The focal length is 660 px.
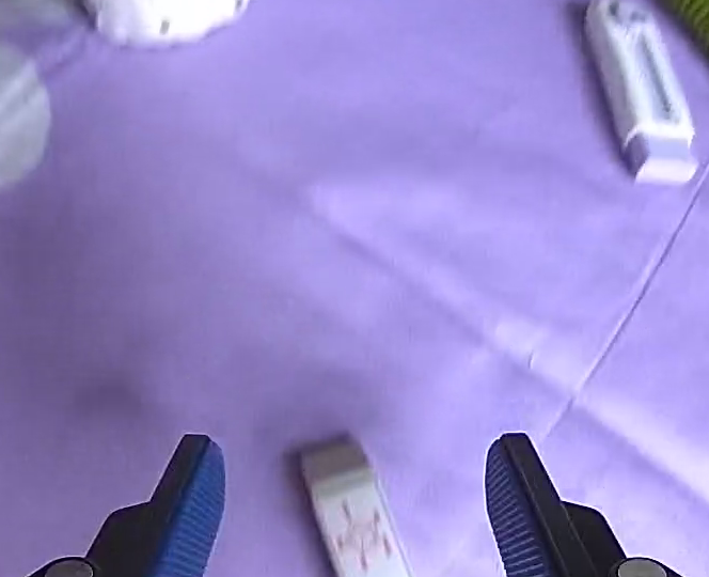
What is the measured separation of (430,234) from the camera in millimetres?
180

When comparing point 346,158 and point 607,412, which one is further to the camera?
point 346,158

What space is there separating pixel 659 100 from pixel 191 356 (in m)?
0.164

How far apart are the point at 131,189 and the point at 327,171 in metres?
0.057

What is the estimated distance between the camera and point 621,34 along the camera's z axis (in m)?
0.203

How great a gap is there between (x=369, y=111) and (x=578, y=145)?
2.64 inches

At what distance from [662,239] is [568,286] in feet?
0.126

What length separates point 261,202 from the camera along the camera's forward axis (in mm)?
182

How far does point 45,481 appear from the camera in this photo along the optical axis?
0.477 feet

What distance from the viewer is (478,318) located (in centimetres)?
17.0

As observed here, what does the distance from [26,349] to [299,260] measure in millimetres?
78

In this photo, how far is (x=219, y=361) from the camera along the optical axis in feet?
0.532

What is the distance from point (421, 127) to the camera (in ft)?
0.646

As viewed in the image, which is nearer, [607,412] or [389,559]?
[389,559]

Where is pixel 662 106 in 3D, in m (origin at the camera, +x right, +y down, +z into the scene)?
(0.100, -0.059, 0.192)

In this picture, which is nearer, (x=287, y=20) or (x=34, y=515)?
(x=34, y=515)

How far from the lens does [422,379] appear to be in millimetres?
163

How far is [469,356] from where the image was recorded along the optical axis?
0.166m

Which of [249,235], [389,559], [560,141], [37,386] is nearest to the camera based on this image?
[389,559]

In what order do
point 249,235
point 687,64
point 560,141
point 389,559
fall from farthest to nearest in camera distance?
1. point 687,64
2. point 560,141
3. point 249,235
4. point 389,559

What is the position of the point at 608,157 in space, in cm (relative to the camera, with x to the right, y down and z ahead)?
(8.1, -4.2, 19.7)

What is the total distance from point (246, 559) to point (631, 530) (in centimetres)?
9.5

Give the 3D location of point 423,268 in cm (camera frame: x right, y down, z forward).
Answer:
(1.8, -0.5, 17.6)
